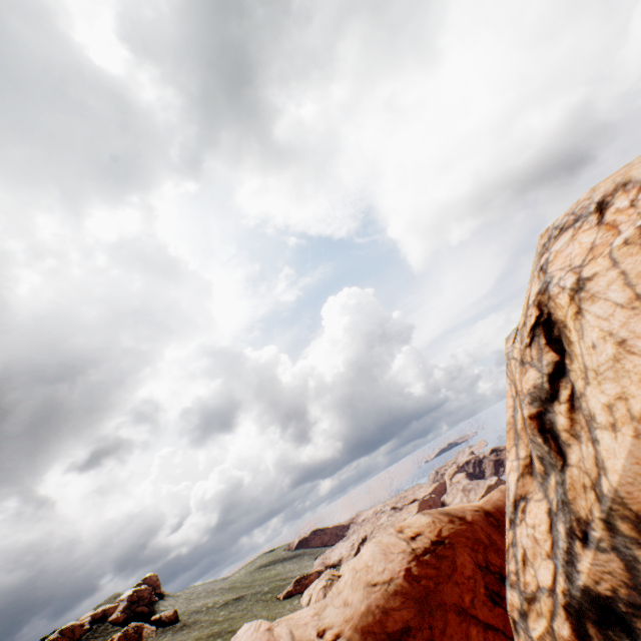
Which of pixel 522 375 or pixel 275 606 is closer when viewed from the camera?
pixel 522 375

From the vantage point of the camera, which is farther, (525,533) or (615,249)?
(525,533)

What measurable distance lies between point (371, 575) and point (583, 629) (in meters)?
9.14

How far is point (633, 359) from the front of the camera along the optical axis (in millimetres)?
5785

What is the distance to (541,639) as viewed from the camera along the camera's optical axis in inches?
284

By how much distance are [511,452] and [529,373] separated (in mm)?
2955

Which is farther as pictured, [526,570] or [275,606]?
[275,606]

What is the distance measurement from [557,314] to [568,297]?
63 cm

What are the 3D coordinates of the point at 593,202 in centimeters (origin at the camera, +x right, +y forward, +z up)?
(640, 751, 276)

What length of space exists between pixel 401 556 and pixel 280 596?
281 ft

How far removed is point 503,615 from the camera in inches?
462

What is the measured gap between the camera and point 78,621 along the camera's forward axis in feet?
230

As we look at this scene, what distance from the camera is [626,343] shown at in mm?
5922

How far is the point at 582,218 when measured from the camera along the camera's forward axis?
7699 millimetres

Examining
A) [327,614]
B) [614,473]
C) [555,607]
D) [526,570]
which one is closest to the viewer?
[614,473]

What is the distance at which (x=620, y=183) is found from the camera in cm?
685

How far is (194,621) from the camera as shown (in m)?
70.8

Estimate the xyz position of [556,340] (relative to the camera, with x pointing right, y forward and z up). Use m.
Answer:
(5.85, 7.95, -0.48)

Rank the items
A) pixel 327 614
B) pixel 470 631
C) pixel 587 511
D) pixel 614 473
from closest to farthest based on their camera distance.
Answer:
pixel 614 473 → pixel 587 511 → pixel 470 631 → pixel 327 614

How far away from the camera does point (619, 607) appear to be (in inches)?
234

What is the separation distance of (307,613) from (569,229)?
63.0ft

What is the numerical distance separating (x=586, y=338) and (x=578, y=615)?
5.61m

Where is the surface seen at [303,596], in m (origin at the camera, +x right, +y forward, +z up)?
(-3.74, 72.62, -62.53)
